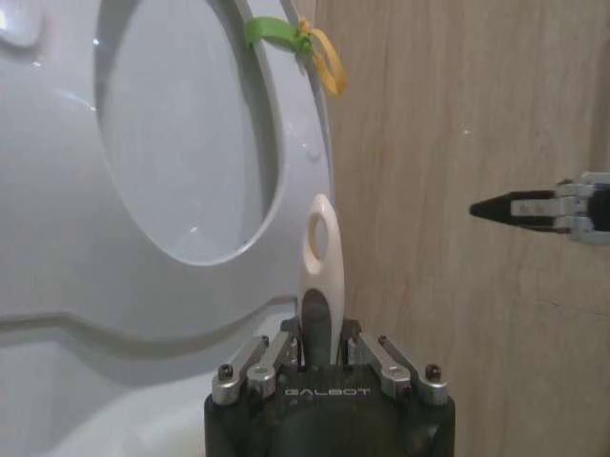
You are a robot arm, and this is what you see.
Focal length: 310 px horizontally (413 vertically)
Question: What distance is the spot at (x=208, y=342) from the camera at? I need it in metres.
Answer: 0.357

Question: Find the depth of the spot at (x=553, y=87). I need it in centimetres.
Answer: 52.5

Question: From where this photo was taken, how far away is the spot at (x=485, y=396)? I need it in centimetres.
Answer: 56.5

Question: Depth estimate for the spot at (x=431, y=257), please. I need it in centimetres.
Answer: 64.3

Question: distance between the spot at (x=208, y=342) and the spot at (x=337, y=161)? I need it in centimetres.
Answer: 56.5

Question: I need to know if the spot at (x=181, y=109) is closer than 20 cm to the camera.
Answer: nope

